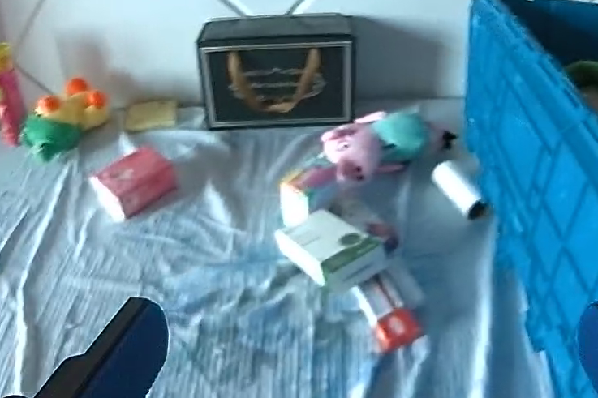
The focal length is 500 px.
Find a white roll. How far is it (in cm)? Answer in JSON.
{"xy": [459, 188], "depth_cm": 71.6}
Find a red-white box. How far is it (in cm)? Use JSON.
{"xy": [393, 316], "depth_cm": 53.9}
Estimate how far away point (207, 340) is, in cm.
52.2
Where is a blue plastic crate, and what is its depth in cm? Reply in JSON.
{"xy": [555, 202], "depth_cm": 40.0}
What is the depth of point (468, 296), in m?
0.591
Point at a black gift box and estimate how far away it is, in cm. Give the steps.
Location: (275, 80)
Edges: (200, 72), (354, 72)
Apparent size = 354 - 200 = 154 px
True size ≈ 26.8 cm
Distance from the camera = focal length · true size / apparent size = 500 · 26.8 / 154 = 87.0 cm
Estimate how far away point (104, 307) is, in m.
0.543
